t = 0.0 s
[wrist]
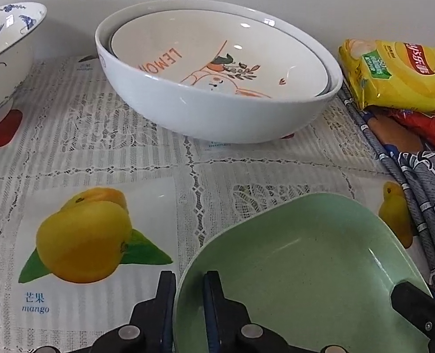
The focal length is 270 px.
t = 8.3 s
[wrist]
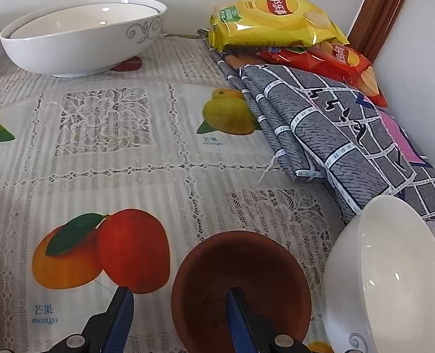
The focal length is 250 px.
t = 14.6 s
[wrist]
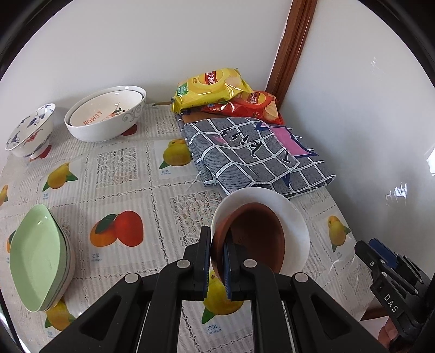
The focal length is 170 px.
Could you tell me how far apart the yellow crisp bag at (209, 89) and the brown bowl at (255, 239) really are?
316 millimetres
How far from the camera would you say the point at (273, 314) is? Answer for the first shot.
134 millimetres
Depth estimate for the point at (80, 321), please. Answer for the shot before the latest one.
98 millimetres
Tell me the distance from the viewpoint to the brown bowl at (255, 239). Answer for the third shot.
139 millimetres
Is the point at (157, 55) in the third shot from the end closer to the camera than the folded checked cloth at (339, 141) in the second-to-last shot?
no
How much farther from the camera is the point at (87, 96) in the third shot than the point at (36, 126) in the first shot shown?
89 millimetres
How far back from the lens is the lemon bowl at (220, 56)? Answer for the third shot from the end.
264 millimetres
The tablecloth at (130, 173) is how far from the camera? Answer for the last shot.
249 millimetres
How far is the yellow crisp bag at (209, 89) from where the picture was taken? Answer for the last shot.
317 millimetres
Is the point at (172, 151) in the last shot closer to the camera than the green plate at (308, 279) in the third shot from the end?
no
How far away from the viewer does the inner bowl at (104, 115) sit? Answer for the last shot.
316 millimetres
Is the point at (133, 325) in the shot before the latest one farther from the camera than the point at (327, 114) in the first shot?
no
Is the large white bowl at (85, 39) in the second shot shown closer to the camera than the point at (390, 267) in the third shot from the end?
no
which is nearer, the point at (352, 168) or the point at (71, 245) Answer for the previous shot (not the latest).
the point at (71, 245)
